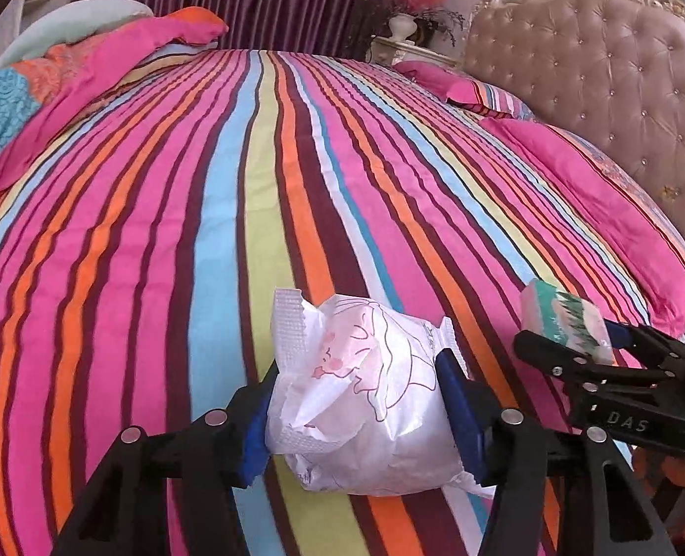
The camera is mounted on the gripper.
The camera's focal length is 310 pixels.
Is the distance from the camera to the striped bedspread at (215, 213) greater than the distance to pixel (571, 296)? yes
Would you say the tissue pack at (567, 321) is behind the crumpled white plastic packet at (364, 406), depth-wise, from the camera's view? yes
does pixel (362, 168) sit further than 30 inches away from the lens no
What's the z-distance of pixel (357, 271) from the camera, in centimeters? 21.7 centimeters.
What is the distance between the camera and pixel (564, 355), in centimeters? I'd say 12.2 centimeters.
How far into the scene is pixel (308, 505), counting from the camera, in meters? The depth is 0.111 meters.
